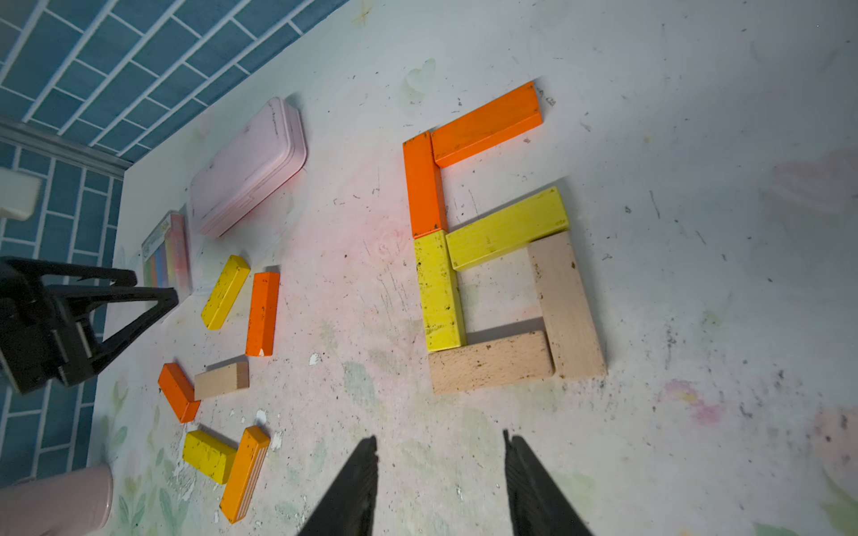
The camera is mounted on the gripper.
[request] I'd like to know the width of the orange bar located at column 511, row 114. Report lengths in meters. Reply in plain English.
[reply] It measures about 0.032 m.
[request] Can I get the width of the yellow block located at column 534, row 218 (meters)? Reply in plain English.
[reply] That'd be about 0.030 m.
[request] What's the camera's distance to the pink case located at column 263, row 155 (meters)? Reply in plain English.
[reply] Somewhere near 0.355 m.
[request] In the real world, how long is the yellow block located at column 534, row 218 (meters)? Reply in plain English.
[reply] 0.088 m end to end.
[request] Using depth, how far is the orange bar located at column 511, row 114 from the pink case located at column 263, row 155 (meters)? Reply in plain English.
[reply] I get 0.287 m.
